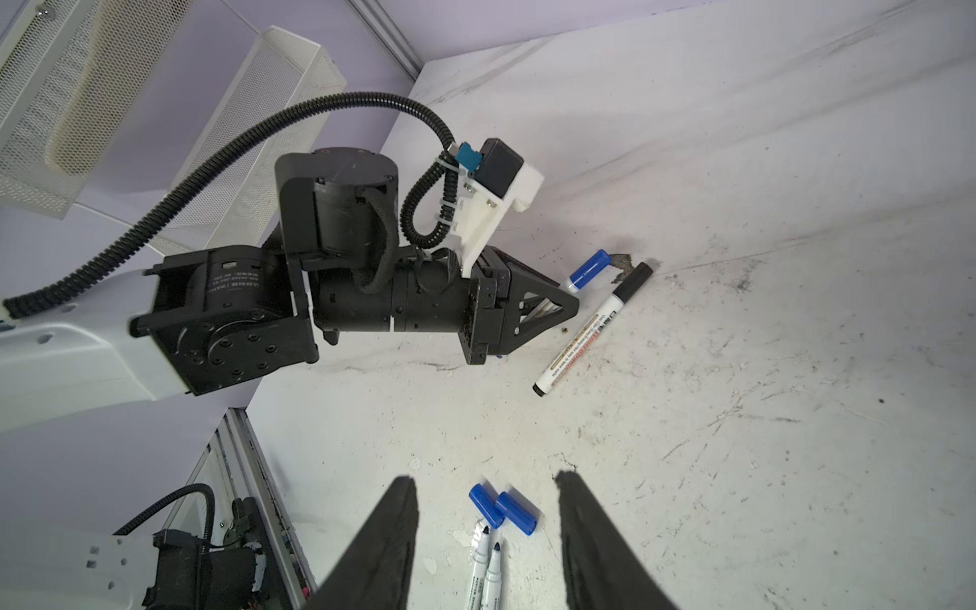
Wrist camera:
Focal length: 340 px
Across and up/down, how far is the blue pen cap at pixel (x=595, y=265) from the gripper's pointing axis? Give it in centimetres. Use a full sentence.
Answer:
In the gripper's own frame, pointing the fingers straight at the blue pen cap at pixel (x=595, y=265) calls for a shift of 10.3 centimetres right and 2.6 centimetres down.
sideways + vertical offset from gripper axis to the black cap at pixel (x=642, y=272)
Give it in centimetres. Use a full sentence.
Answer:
The in-plane displacement from the gripper axis to the black cap at pixel (x=642, y=272) amounts to 13.5 centimetres right and 2.3 centimetres down.
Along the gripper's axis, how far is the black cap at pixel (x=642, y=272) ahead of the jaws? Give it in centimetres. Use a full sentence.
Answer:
Projected onto the approach axis, the distance from the fingertips to the black cap at pixel (x=642, y=272) comes to 19.6 centimetres.
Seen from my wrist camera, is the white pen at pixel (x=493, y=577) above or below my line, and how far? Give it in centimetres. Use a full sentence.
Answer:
In the eye-in-hand camera, the up/down gap between the gripper's aim and the white pen at pixel (x=493, y=577) is 22.1 centimetres down.
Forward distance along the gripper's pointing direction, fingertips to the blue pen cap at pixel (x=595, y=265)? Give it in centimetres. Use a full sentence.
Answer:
In the gripper's forward direction, the gap from the tips to the blue pen cap at pixel (x=595, y=265) measures 21.7 centimetres.
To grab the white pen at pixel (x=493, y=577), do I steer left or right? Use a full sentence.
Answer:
The lateral correction needed for the white pen at pixel (x=493, y=577) is to the right.
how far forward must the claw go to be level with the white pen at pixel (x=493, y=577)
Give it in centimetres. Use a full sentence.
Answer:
The approach-axis offset between the TCP and the white pen at pixel (x=493, y=577) is 8.6 centimetres.
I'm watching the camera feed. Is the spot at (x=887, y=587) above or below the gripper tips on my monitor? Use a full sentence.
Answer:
In the frame, the spot at (x=887, y=587) is below the gripper tips.
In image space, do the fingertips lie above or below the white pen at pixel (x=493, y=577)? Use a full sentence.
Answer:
In the 2D image, the fingertips are above the white pen at pixel (x=493, y=577).
